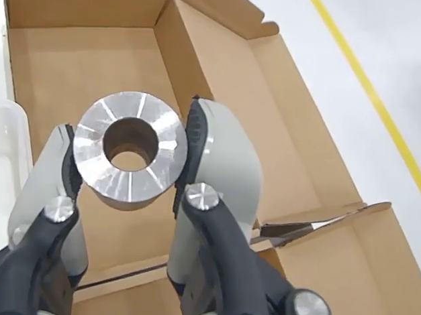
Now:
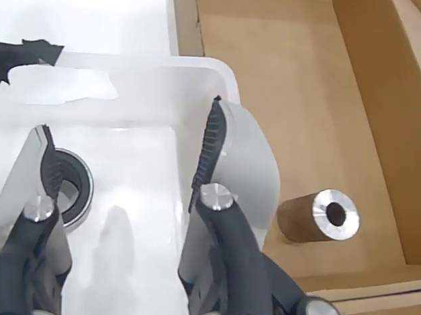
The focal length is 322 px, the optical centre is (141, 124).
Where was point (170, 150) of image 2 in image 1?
[6, 176]
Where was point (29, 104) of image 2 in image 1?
out of view
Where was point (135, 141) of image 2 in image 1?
out of view
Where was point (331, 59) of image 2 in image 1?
[153, 79]
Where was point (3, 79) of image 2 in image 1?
out of view
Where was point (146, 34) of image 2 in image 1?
out of view
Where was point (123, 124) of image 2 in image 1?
out of view
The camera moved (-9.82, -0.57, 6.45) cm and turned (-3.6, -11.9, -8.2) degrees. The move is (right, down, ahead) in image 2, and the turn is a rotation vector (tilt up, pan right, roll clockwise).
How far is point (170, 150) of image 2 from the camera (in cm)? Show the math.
Same point in image 1: (6, 176)
Lens distortion: small
Corrected for the turn = (6, 176) rotated by (3.6, 11.9, 8.2) degrees = (76, 139)
Parallax in x = 76 - 170 = -94 px
Pixels from centre = 76 - 141 = -65 px
Depth = (focal length × move right - pixels from centre × move ahead) / parallax = (322 × (-9.82) - (-65) × 6.45) / (-94) = (-3162.04 - (-419.25)) / (-94) = -2742.79 / (-94) = 29.2 cm
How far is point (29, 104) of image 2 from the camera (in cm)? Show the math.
Same point in image 1: out of view, so can't triangulate
Depth ≈ 24.8 cm
